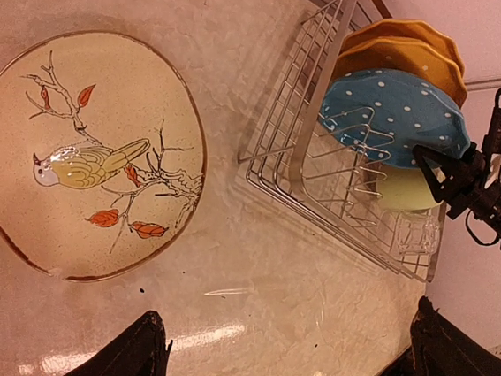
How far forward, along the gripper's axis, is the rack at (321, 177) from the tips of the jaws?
Close to 32.9 centimeters.
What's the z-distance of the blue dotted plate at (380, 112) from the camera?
Approximately 36.3 centimeters.
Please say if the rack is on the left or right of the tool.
Should be right.
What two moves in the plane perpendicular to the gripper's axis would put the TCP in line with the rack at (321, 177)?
Shift 5.3 centimeters to the right and 11.1 centimeters down.
